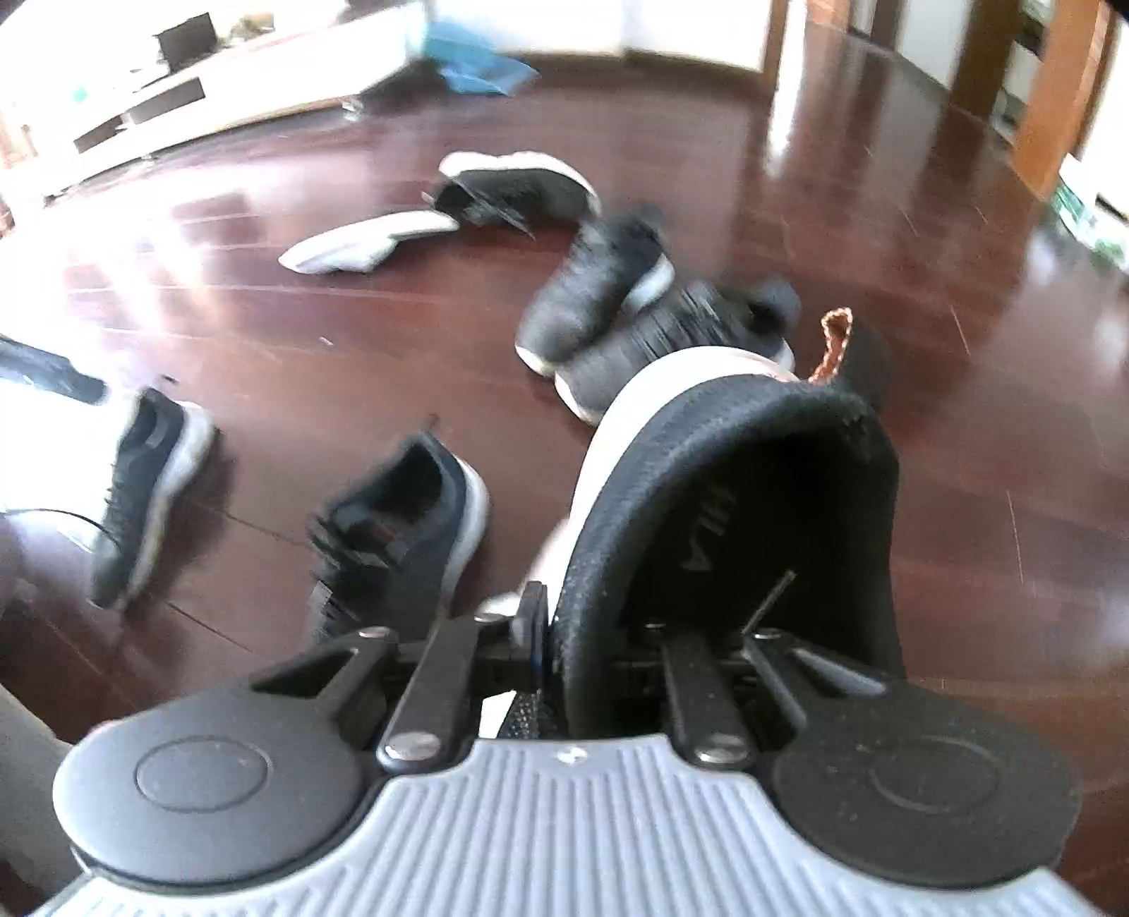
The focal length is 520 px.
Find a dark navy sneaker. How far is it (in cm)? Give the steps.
Pixel: (397, 539)
Edge pixels: (344, 493), (440, 608)
Size in pixels = √((440 - 344)² + (608 - 493)²) = 150 px
Physical size ≈ 10.9 cm
Depth = focal length × physical size / size in pixels = 520 × 10.9 / 150 = 37.8 cm
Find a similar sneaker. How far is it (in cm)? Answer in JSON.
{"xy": [754, 319], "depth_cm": 45.2}
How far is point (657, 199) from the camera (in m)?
0.755
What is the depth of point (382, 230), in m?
0.656
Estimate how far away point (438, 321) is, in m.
0.599
